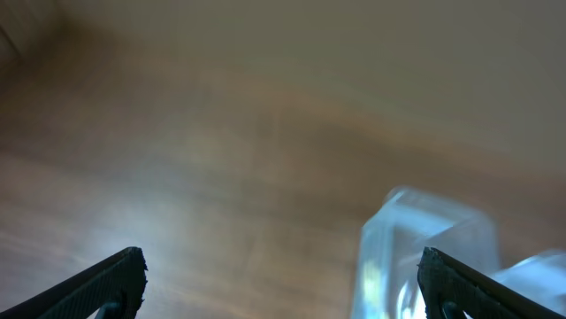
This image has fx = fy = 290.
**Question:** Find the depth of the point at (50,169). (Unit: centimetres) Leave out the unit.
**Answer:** 37.4

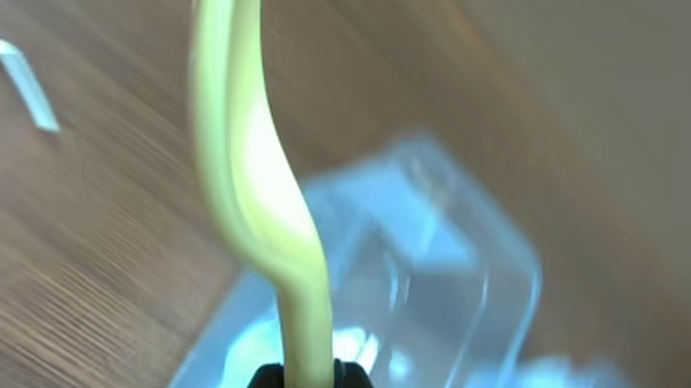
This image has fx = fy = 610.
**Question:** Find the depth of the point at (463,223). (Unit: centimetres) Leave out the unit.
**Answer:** 42.8

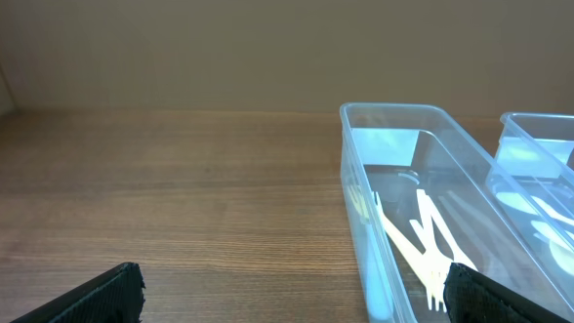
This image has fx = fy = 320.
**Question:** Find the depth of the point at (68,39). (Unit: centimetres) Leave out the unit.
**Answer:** 55.2

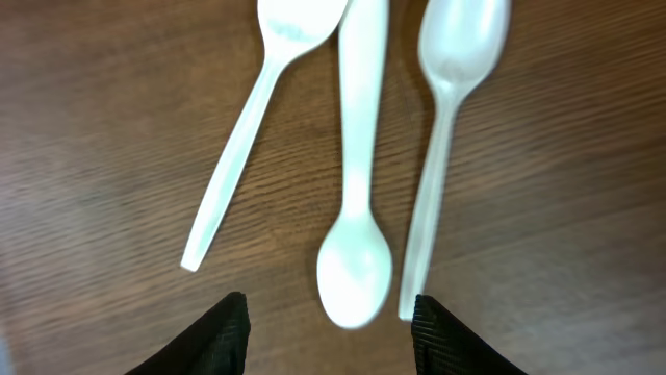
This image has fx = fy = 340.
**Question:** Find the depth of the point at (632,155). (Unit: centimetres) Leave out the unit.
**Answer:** 16.5

